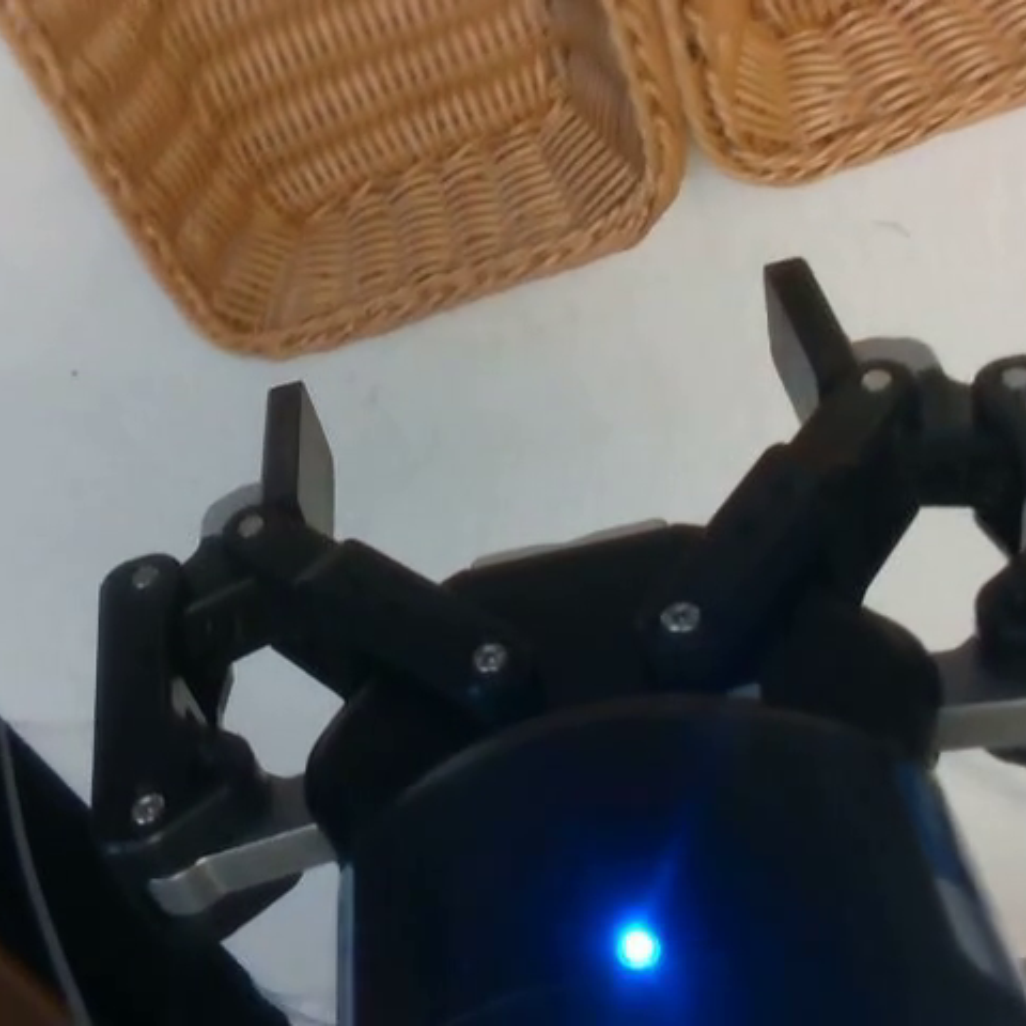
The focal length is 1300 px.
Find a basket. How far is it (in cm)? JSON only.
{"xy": [328, 172], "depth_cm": 51.1}
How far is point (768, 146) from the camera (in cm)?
44.7
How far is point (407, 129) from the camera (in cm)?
49.8
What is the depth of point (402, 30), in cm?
47.3
